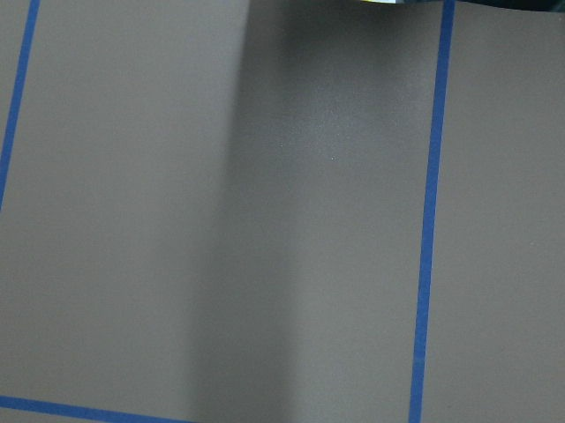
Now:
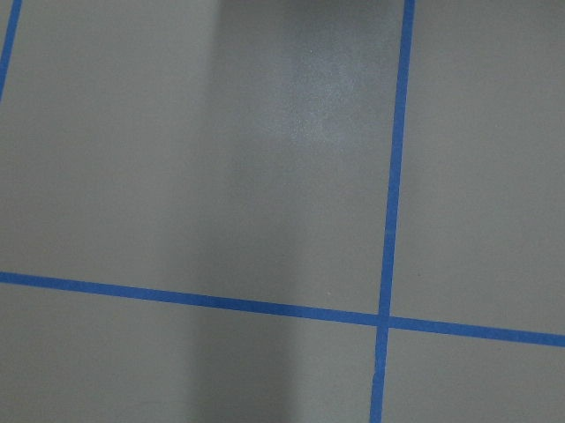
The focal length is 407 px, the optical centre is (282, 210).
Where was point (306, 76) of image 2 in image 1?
[328, 185]
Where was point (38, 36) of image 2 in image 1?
[40, 138]
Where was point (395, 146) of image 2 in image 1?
[424, 265]
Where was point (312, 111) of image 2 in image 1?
[334, 225]
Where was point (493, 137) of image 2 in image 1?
[528, 256]
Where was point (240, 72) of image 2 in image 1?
[257, 181]
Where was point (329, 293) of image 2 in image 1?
out of view
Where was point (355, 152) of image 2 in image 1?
[381, 271]
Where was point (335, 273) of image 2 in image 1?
[360, 403]
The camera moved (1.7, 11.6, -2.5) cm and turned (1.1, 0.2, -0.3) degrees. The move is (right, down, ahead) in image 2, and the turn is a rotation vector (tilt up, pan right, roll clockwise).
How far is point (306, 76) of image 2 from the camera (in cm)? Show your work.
Match in image 1: (328, 185)
Lens distortion: small
Corrected for the turn = (328, 185) rotated by (-1.1, -0.2, 0.3) degrees = (327, 193)
Shift in y = 193 - 76 = 117 px
Pixels from centre = 193 - 210 = -17 px
Depth = (focal length × move down - pixels from centre × move ahead) / shift = (407 × 11.6 - (-17) × (-2.5)) / 117 = (4721.2 - 42.5) / 117 = 4678.7 / 117 = 40.0 cm
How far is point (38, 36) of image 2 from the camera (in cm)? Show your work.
Match in image 1: (40, 138)
Lens distortion: small
Corrected for the turn = (40, 138) rotated by (-1.1, -0.2, 0.3) degrees = (39, 145)
Shift in y = 145 - 36 = 109 px
Pixels from centre = 145 - 210 = -65 px
Depth = (focal length × move down - pixels from centre × move ahead) / shift = (407 × 11.6 - (-65) × (-2.5)) / 109 = (4721.2 - 162.5) / 109 = 4558.7 / 109 = 41.8 cm
